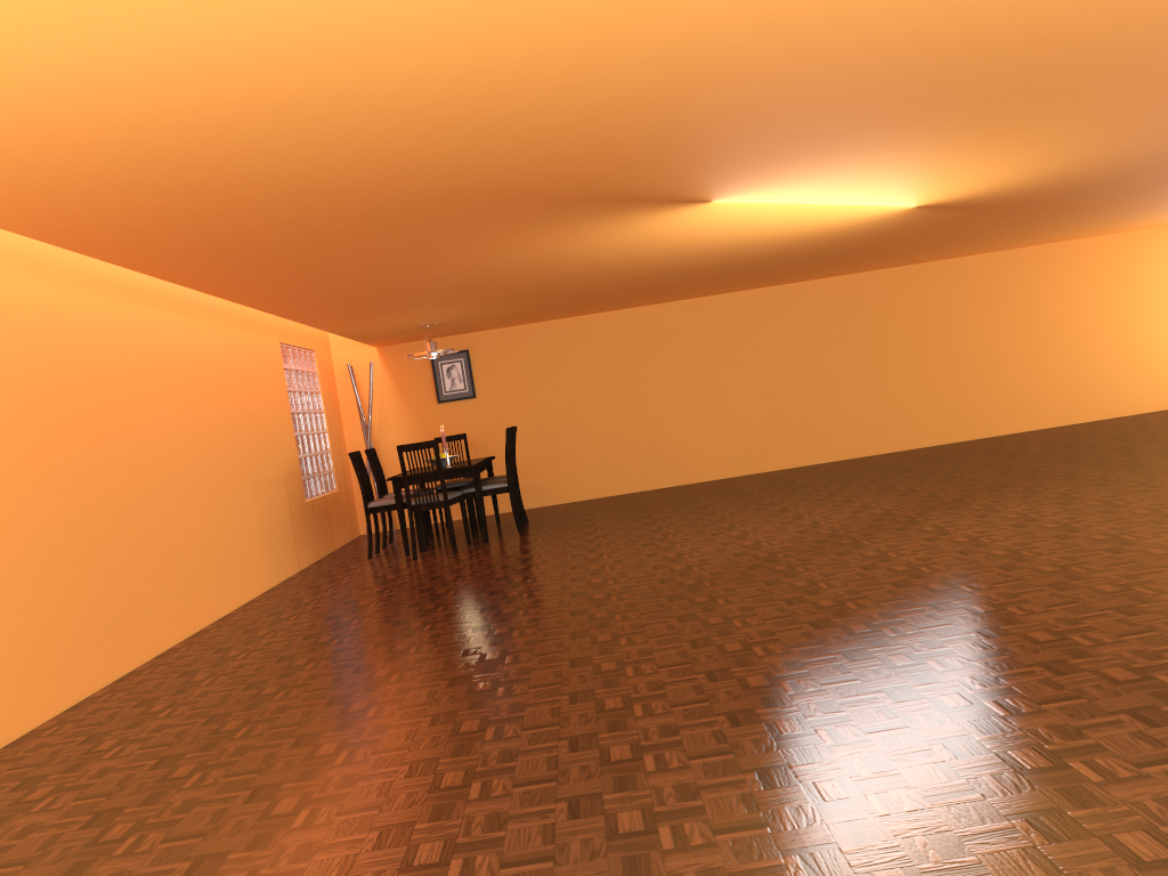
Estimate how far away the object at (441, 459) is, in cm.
783.8
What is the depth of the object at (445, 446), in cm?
757.3
